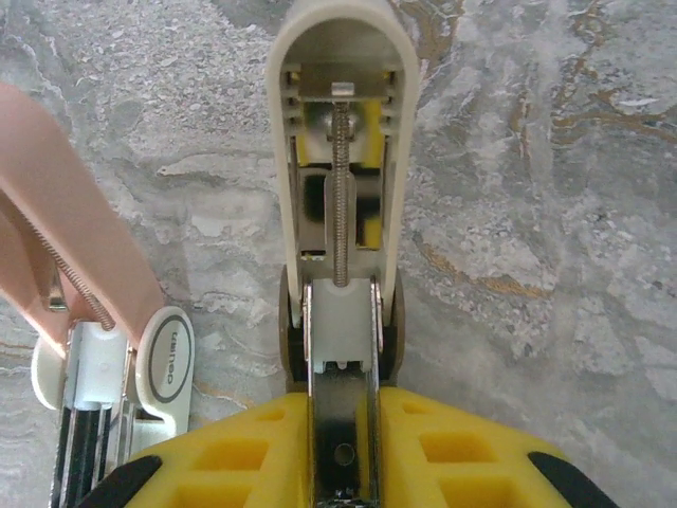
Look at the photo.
Prompt: Can you estimate how far the tan stapler at (339,139) is from pixel (241,397) (m)? Reply in plain English.
Response: Around 0.076 m.

Prompt: Is the tan stapler at (339,139) farther from the camera than pixel (260,248)? Return a boolean.
Response: False

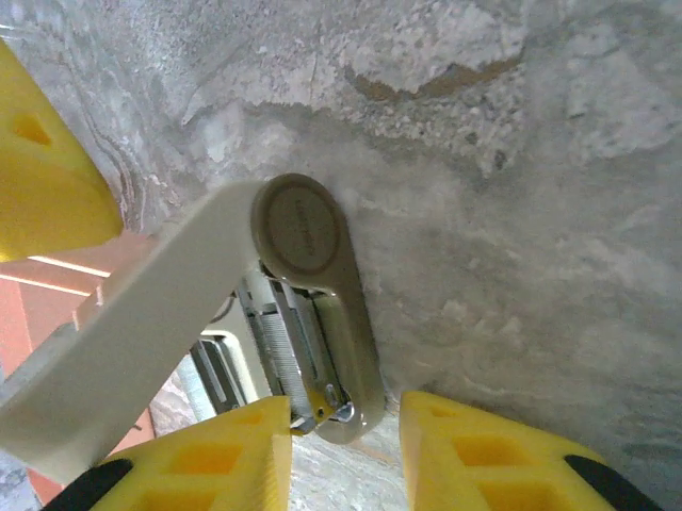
Prompt: Can you estimate how far pixel (642,410) is from pixel (320,259) (m)? Reply in plain English.
Response: Around 0.062 m.

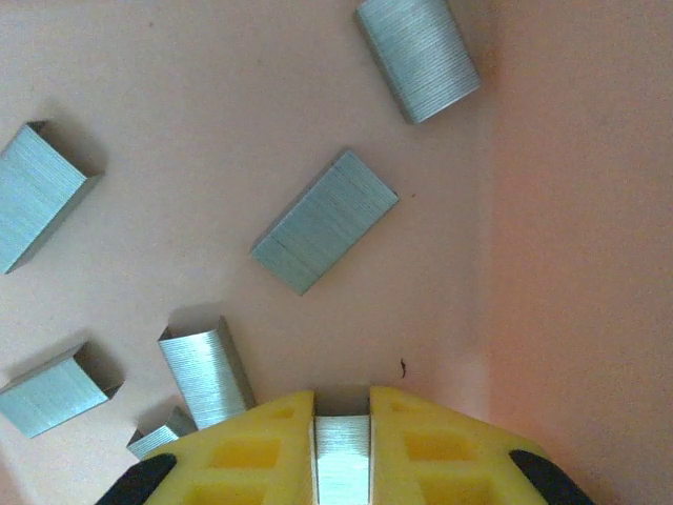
Prompt: Can you estimate how far the salmon-pink tray at (568,210) is from pixel (429,126) (m)? Reply in plain English.
Response: Around 0.028 m.

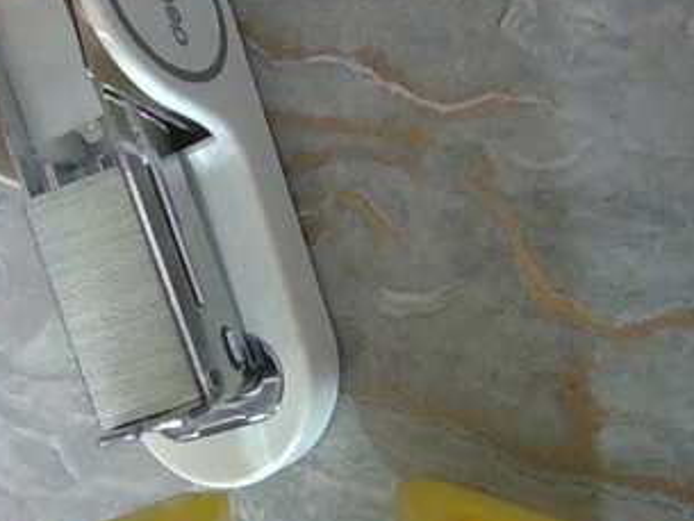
Prompt: Can you estimate how far the stapler at (249,214) is from the staples at (114,306) (m)? Reply in plain English.
Response: Around 0.017 m.

